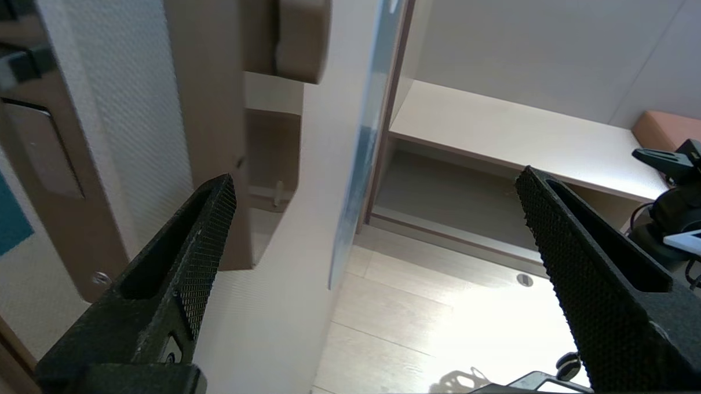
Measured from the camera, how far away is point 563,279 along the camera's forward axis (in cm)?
9.7

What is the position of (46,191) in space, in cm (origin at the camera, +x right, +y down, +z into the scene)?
(-9.1, -0.2, 10.9)

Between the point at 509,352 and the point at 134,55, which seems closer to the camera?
the point at 134,55

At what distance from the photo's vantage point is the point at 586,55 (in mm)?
1282

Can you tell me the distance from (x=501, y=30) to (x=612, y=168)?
586 millimetres

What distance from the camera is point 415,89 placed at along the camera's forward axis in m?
1.443

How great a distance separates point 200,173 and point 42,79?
5.6 cm

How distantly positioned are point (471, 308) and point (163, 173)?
121.4 cm

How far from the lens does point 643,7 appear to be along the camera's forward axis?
3.814 ft

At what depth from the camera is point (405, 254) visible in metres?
1.322

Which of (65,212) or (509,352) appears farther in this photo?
(509,352)

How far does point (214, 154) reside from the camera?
0.437 ft

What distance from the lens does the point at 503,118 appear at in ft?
4.415

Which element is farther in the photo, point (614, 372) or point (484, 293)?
point (484, 293)

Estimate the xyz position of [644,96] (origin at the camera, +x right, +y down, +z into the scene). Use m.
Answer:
(1.018, -0.347, 1.302)

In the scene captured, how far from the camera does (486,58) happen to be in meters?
1.380

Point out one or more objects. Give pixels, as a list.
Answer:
- sign [372, 130]

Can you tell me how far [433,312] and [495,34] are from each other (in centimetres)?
98.1
